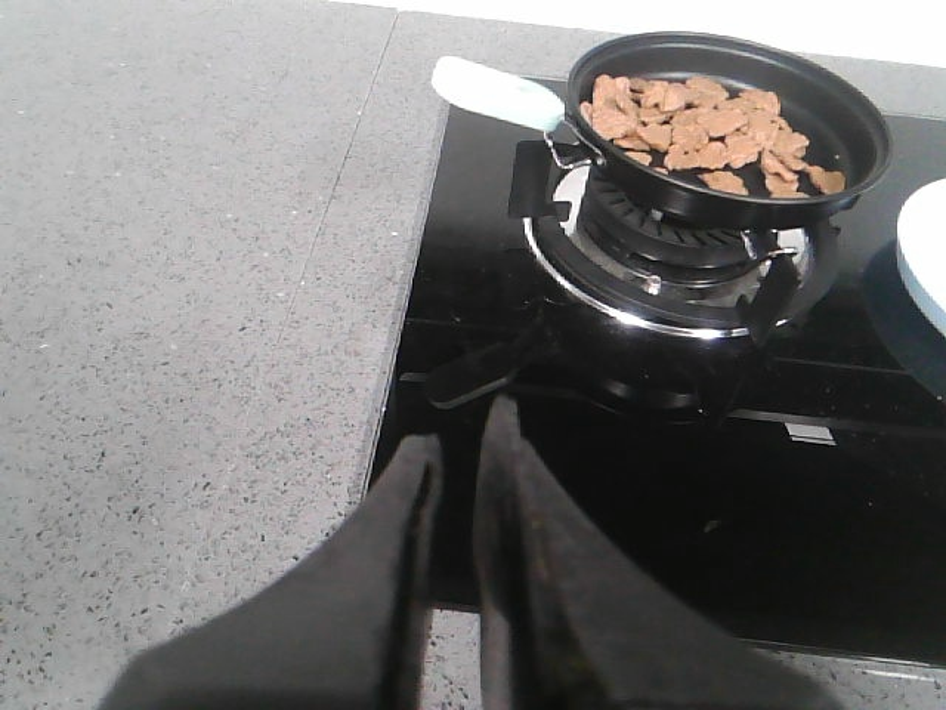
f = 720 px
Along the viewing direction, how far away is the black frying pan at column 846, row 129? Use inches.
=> ~15.5 inches.
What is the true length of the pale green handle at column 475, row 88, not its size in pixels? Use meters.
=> ~0.062 meters.
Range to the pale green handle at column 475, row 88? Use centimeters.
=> ~31.4 centimeters.
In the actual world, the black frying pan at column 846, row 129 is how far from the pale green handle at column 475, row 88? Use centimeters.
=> ~21.5 centimeters.
